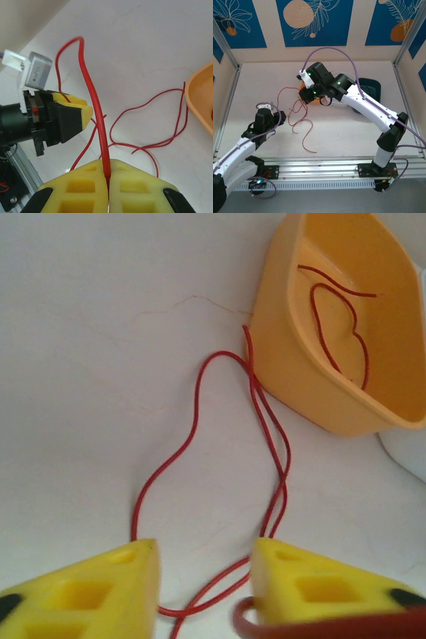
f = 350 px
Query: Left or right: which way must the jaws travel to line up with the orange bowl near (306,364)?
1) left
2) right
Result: 2
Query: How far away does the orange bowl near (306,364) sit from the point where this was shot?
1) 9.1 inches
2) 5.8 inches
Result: 1
